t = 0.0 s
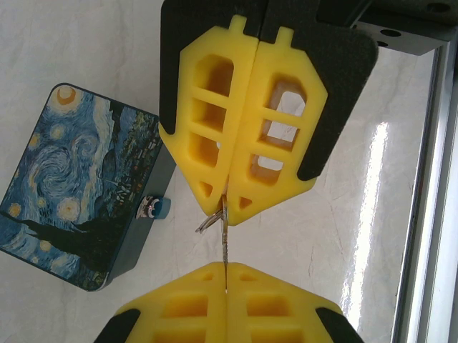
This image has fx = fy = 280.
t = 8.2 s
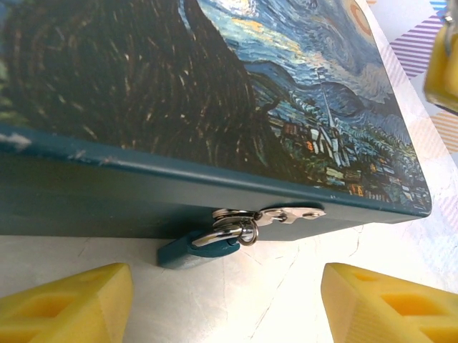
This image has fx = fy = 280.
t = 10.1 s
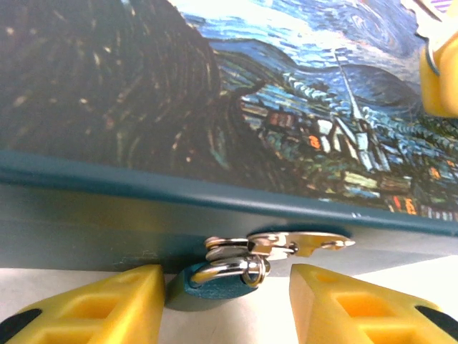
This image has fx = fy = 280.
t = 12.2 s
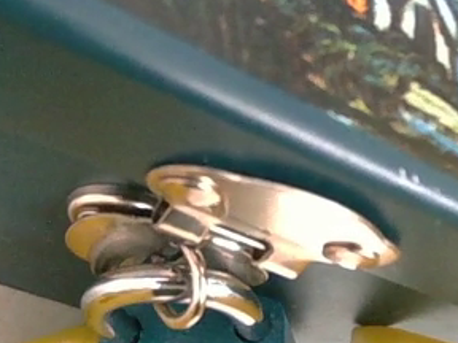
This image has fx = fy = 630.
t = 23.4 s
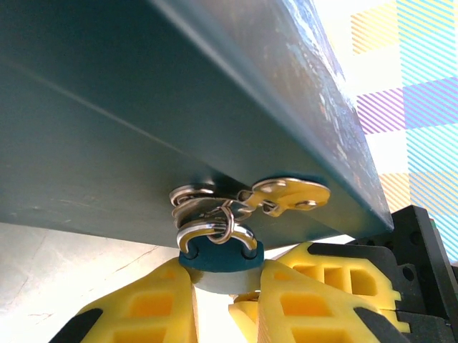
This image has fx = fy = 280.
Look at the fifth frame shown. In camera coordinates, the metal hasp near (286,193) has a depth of 65 mm.
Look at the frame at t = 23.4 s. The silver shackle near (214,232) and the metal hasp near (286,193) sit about 25 mm from each other.
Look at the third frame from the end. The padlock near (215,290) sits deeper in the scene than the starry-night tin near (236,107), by 26 mm.
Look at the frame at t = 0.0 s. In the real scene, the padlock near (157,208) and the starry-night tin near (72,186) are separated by 86 mm, point to point.
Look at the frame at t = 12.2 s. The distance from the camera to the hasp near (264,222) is 52 mm.
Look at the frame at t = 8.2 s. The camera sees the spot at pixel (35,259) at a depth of 91 mm.
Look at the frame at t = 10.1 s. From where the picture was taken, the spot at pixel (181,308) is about 96 mm away.
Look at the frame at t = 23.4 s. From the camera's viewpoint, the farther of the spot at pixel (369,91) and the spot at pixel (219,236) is the spot at pixel (369,91).
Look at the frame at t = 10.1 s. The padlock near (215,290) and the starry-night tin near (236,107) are 53 mm apart.
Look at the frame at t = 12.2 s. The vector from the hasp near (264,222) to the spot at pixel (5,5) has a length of 27 mm.
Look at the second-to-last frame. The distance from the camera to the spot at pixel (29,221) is 76 mm.
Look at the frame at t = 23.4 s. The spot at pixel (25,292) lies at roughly 101 mm from the camera.
